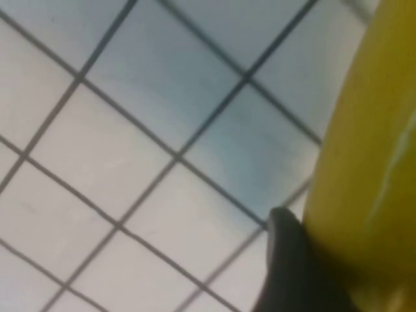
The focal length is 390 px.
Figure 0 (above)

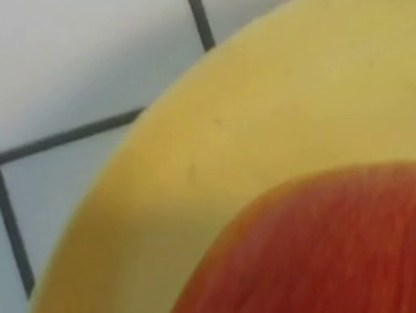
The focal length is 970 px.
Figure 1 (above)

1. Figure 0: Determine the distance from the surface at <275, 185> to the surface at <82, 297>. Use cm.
10.4cm
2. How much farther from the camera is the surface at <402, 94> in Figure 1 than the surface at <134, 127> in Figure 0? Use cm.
2.9cm
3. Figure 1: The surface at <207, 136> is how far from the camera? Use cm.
18.4cm
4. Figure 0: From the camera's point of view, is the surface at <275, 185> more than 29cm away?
no
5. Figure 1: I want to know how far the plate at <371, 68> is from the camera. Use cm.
18.7cm
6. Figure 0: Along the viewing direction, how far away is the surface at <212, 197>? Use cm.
16.8cm
